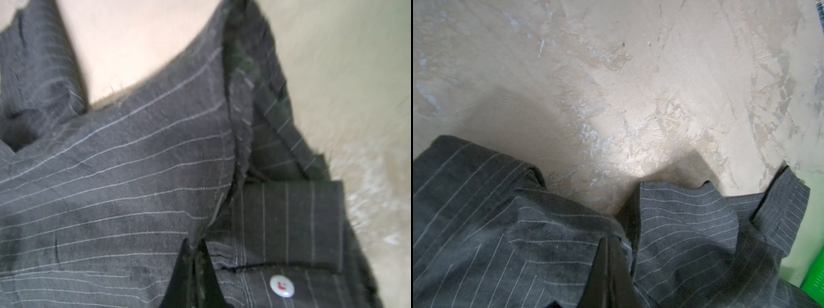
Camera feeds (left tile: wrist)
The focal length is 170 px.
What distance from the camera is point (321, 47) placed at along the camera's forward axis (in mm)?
107

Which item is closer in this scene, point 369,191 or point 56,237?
point 369,191

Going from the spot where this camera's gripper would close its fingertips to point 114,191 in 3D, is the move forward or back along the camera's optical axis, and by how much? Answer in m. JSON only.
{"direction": "forward", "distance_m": 0.044}

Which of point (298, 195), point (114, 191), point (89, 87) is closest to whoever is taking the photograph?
point (298, 195)

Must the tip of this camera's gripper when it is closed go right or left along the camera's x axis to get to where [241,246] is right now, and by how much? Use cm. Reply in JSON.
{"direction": "right", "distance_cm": 2.9}

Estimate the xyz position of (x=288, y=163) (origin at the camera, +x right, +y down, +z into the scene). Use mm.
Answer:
(48, 5, 106)

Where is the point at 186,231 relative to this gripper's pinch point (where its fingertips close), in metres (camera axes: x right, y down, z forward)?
(-0.006, 0.002, 0.028)

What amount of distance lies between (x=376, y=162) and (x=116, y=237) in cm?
18.0

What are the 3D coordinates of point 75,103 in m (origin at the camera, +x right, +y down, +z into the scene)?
(-0.120, -0.043, 0.151)

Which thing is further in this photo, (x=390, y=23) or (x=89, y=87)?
(x=89, y=87)

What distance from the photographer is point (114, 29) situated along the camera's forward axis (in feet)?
0.491

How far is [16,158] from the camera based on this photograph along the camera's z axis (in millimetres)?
153

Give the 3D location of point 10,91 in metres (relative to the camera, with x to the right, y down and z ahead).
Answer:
(-0.226, -0.068, 0.184)

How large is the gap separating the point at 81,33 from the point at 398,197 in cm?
27.0

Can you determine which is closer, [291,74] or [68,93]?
[291,74]

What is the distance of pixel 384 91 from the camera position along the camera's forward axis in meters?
0.099

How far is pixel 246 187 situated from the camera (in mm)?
105

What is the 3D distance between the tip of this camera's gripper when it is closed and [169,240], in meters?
0.039

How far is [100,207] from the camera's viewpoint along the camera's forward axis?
0.144 metres

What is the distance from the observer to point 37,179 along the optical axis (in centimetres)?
15.4

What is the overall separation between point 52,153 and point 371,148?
0.222 m

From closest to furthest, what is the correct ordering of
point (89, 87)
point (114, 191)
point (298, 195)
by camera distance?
point (298, 195), point (114, 191), point (89, 87)

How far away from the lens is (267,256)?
0.326 feet

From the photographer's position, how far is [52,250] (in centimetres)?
15.6

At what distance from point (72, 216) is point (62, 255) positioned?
0.033m

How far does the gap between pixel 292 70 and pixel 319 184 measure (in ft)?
0.217

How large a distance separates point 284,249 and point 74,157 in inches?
6.38
